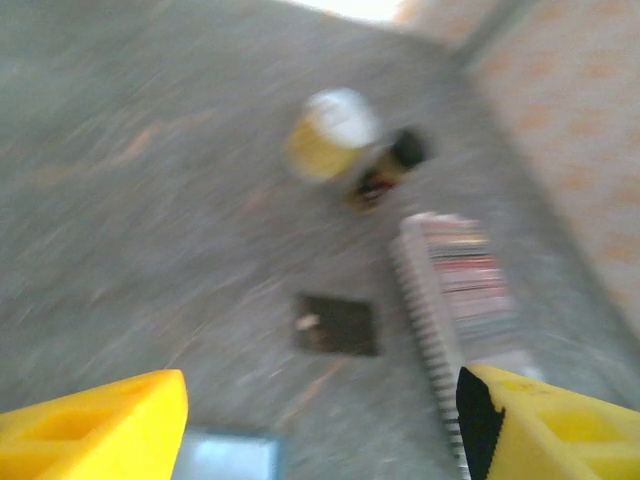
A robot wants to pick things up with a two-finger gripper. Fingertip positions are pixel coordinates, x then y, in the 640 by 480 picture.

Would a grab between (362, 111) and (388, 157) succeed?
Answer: No

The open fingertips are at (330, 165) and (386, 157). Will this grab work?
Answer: No

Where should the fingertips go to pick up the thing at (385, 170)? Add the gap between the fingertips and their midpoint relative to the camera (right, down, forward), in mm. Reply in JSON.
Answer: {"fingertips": [[374, 139], [418, 183]], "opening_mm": 61, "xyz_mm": [79, -77, 382]}

